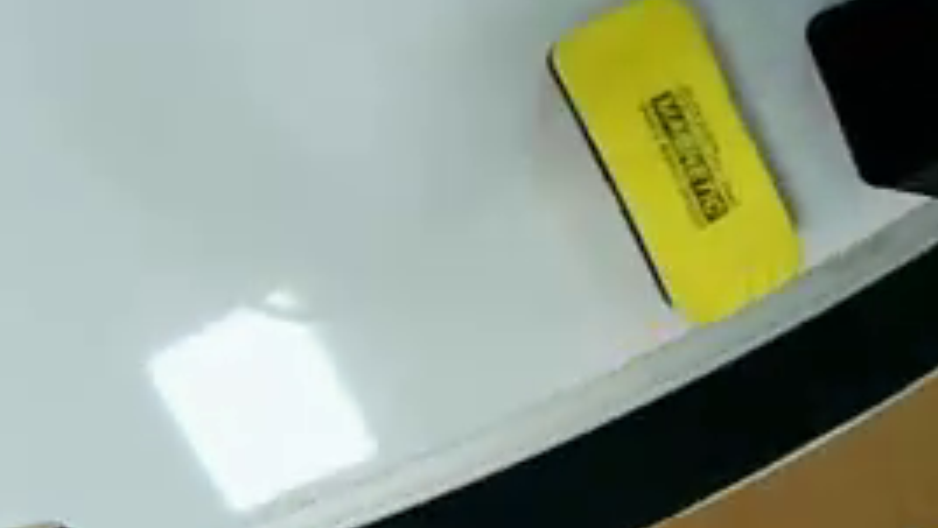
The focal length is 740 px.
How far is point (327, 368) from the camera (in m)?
0.272
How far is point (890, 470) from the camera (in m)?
1.127
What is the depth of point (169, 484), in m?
0.277
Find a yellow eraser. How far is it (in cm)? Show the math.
Position in the image: (642, 78)
Edges: (610, 14), (752, 299)
Span in the image = sqrt((752 - 610)^2 + (299 - 14)^2) = 318 px
Physical span ≈ 10.8 cm
Depth = focal length * physical span / span in the image = 740 * 10.8 / 318 = 25.1 cm
